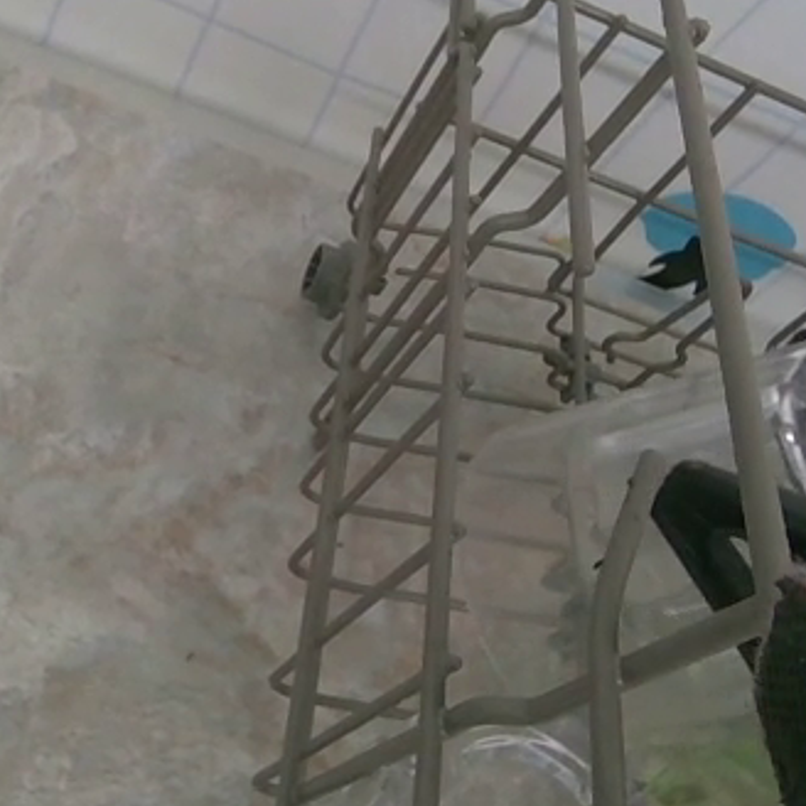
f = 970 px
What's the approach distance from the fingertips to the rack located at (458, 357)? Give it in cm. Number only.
12.9
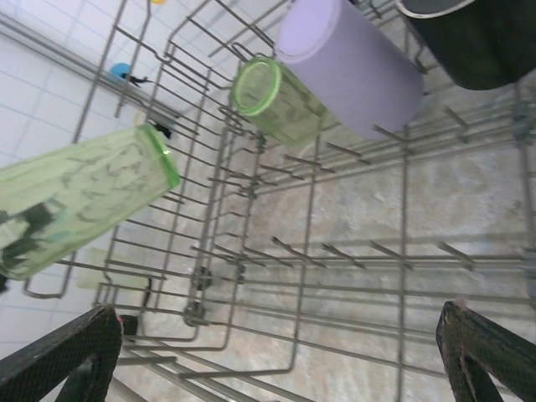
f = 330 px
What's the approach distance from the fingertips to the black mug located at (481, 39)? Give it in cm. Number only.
16.7
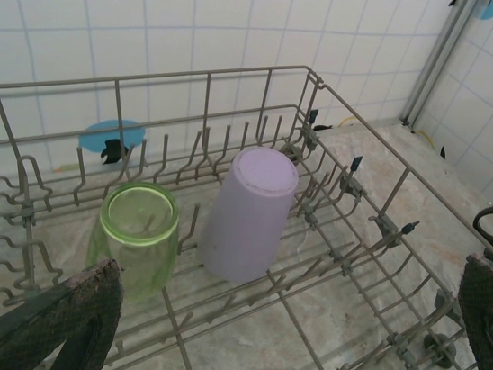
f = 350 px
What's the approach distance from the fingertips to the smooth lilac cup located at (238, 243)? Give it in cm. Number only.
18.7
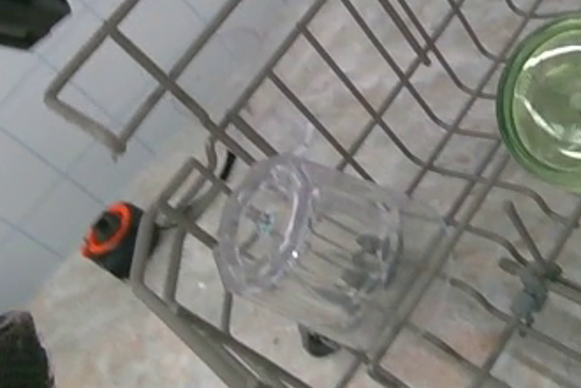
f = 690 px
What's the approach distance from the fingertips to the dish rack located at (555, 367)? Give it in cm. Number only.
17.8
